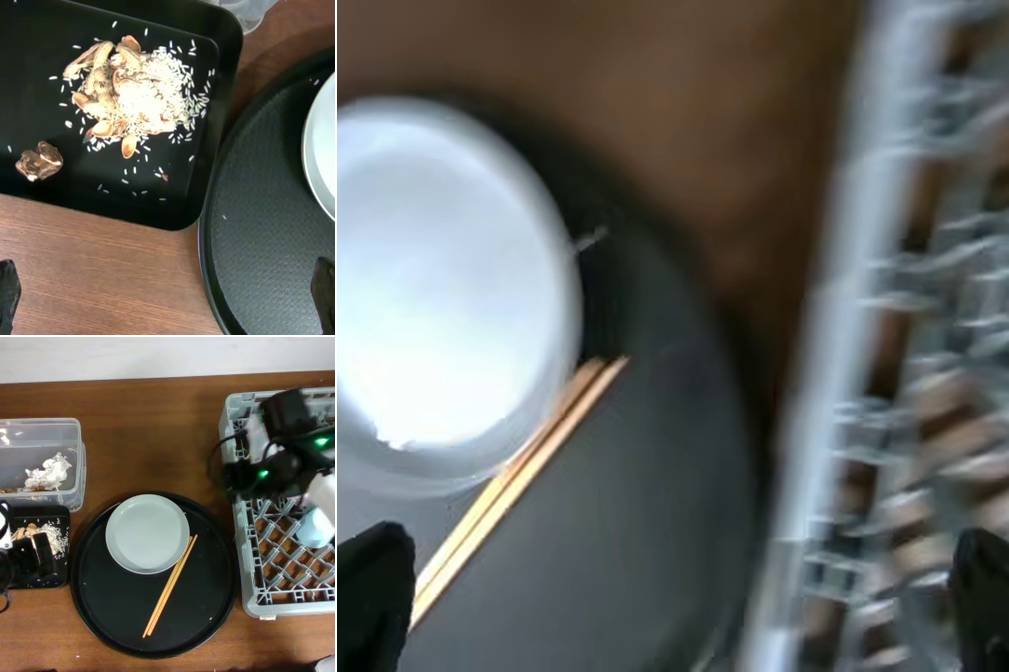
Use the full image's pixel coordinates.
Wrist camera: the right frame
The forward offset of the chopsticks at (507, 486) from the gripper's fingertips along the gripper's pointing direction is 7.3 in.
The plate at (407, 299) lies roughly 10.6 in from the fingertips.
Relative to the end effector, the chopsticks at (507, 486) falls on the left.
